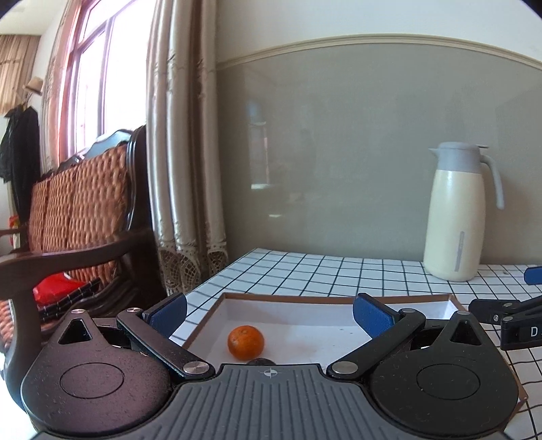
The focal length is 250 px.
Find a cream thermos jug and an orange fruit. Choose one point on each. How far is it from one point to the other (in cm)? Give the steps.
Cream thermos jug: at (456, 223), depth ≈ 37.8 cm
Orange fruit: at (245, 339), depth ≈ 26.1 cm
Gap across the image ≈ 39.6 cm
Depth gap = 37.8 - 26.1 = 11.7 cm
Distance = √(gap across the image² + depth gap²) = √(39.6² + 11.7²) = 41.3 cm
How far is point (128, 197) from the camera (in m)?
0.681
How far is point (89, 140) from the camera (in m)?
1.351
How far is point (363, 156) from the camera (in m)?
0.546
